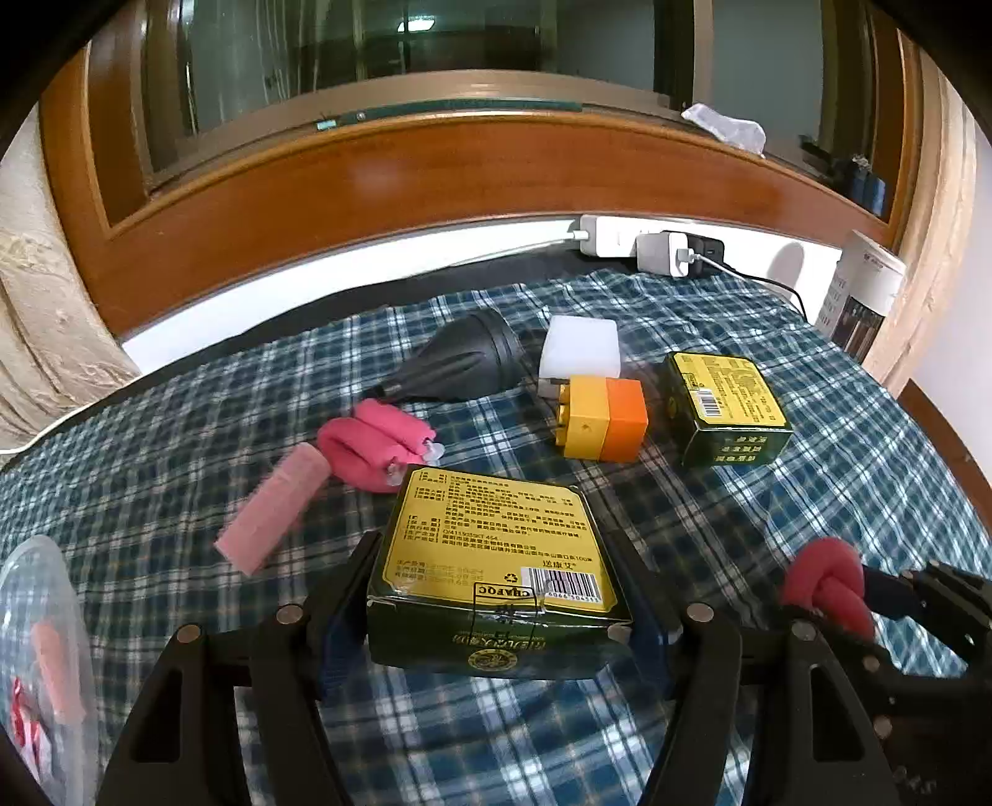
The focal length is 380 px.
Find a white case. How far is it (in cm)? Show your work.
Location: (580, 348)
Endpoints: (541, 355), (620, 359)
Size in pixels = √((620 - 541)² + (359 - 355)²) = 79 px
Real size ≈ 4.7 cm
Depth = focal length × real size / size in pixels = 380 × 4.7 / 79 = 22.6 cm
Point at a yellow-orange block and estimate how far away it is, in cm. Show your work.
Location: (602, 419)
Endpoints: (557, 415), (647, 423)
Size in pixels = √((647 - 557)² + (423 - 415)²) = 90 px
Real size ≈ 4.4 cm
Depth = focal length × real size / size in pixels = 380 × 4.4 / 90 = 18.6 cm
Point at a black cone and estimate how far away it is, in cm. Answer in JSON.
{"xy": [459, 366], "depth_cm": 19.4}
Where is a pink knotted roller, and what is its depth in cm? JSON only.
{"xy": [372, 444], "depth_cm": 17.3}
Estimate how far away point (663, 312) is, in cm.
30.5
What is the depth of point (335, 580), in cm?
8.5
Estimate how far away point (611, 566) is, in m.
0.098
